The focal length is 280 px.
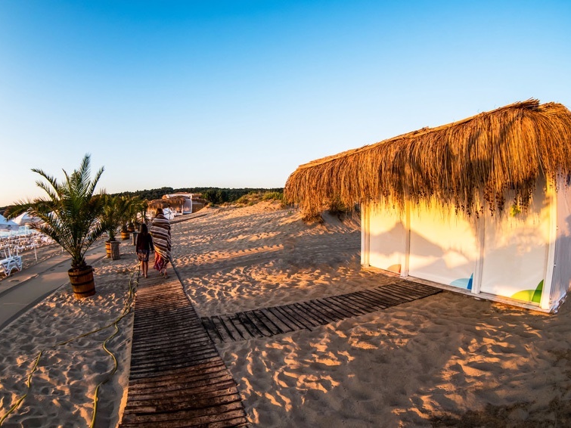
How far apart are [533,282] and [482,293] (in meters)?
0.75

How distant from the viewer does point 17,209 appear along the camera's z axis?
18.5 feet

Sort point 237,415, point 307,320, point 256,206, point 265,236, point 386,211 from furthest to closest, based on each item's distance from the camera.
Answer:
point 256,206
point 265,236
point 386,211
point 307,320
point 237,415

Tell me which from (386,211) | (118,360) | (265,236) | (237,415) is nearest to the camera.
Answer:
(237,415)

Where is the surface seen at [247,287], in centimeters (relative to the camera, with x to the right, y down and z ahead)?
(-83, 161, 616)

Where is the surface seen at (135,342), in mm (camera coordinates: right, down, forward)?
(-2098, 1805, 3903)

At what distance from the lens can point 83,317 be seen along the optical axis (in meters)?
4.88

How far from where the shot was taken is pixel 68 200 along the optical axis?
5.83 m

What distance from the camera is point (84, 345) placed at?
3.88 metres

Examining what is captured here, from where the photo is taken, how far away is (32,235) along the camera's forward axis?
60.3 ft

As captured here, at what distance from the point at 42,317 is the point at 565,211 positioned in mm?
8899

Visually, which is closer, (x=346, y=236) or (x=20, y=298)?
(x=20, y=298)

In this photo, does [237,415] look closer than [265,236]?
Yes

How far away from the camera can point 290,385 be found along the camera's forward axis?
288 centimetres

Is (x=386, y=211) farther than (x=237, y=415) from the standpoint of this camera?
Yes

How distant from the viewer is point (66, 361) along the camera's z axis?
3498 mm

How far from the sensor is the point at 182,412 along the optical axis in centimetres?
252

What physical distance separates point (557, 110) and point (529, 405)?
3.88 metres

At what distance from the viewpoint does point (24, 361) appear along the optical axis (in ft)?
11.4

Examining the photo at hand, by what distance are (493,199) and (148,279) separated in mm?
7614

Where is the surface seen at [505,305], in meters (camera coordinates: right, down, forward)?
(3.46, 1.45, 4.61)

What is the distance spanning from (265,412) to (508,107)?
5.10 metres

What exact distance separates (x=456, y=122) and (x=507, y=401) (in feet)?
13.0
